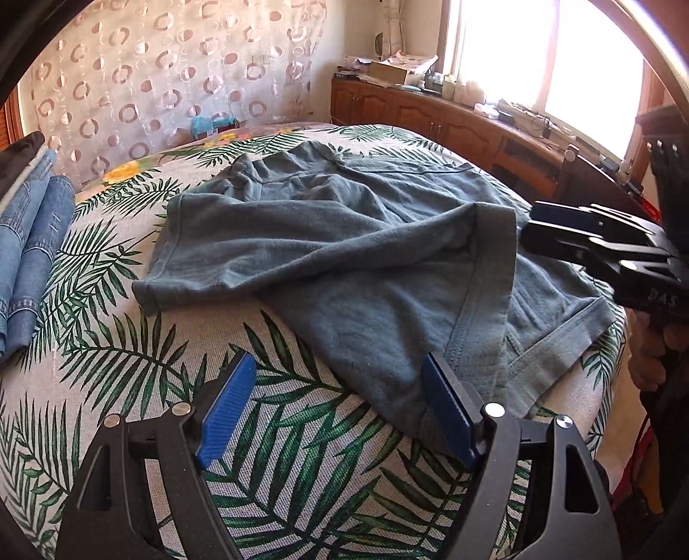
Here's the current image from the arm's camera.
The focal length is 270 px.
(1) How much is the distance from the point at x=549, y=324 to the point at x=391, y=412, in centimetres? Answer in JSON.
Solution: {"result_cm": 13.6}
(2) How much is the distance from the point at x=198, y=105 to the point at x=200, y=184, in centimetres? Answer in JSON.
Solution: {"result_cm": 183.8}
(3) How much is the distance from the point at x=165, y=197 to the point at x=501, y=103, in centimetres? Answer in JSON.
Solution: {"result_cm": 182.9}
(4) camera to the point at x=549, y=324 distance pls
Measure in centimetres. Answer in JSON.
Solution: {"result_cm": 14.7}
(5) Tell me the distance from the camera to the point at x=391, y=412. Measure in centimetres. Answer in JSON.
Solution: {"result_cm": 11.2}
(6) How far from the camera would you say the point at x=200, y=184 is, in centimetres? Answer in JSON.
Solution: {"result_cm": 23.9}
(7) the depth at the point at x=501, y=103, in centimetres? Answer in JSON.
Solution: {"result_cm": 110.9}
